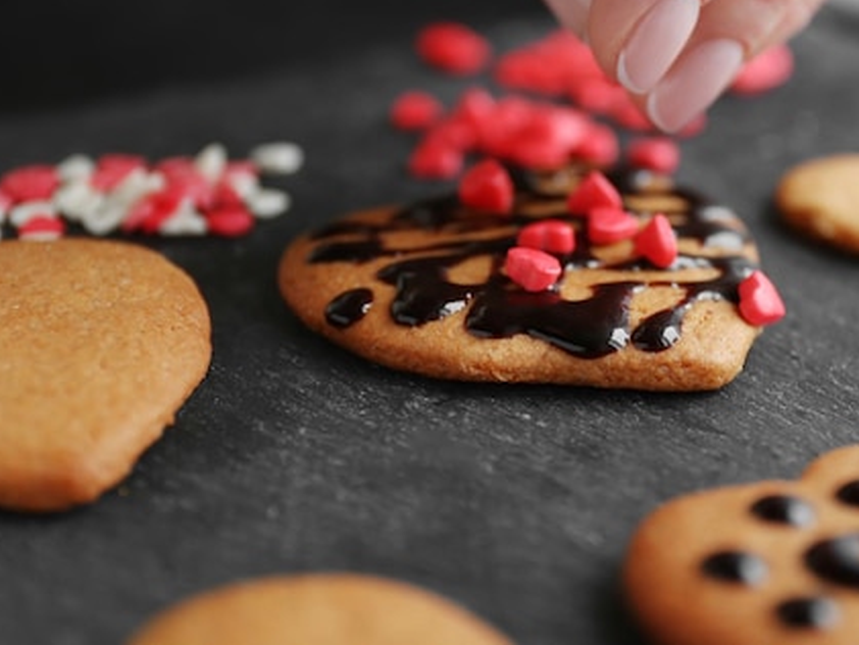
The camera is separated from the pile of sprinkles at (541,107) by 33.5 cm.
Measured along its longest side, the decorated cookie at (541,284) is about 6.0 cm.
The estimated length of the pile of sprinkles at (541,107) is 6.0 cm.
